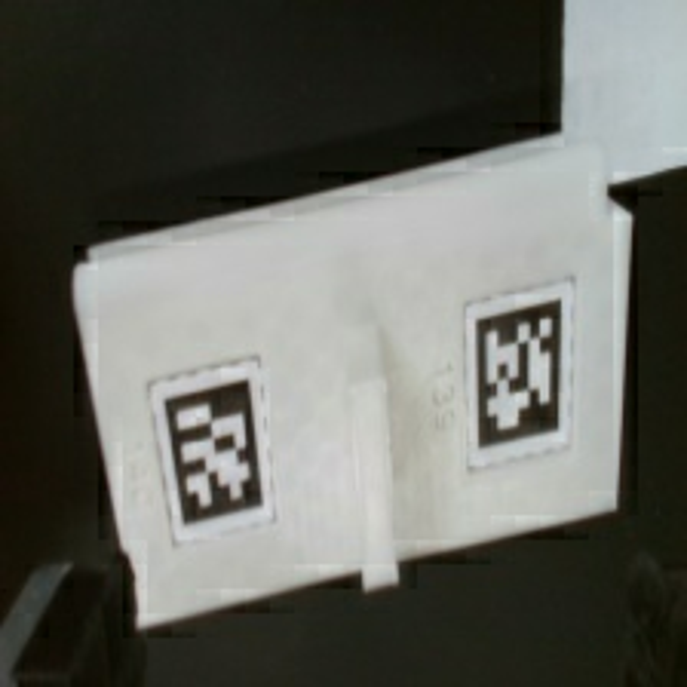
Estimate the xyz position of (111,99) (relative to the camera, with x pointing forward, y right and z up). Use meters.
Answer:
(0.111, -0.054, 0.031)

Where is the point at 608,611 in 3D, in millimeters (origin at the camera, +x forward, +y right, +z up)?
(152, 82, -48)

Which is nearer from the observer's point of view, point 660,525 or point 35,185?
point 35,185

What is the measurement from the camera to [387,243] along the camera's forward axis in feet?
0.367

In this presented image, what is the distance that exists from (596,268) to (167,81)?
10.4 cm

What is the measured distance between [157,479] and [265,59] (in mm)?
63

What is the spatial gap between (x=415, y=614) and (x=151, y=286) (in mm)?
92

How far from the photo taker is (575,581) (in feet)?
0.488

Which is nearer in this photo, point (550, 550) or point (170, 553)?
point (170, 553)

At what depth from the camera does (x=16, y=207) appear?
11.5cm

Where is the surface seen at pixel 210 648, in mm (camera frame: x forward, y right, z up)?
(144, -41, -52)

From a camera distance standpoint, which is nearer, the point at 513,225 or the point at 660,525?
the point at 513,225

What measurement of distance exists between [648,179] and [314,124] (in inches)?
3.35

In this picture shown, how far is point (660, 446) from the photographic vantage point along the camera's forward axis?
0.141 metres

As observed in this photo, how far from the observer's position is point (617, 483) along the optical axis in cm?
12.8

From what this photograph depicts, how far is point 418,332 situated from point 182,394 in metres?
0.057

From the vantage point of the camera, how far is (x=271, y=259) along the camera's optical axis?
111mm

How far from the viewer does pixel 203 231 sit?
0.113 m

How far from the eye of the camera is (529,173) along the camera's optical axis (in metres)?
0.112

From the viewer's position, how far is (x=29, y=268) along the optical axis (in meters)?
0.118

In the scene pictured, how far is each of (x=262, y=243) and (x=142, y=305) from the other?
0.093 feet
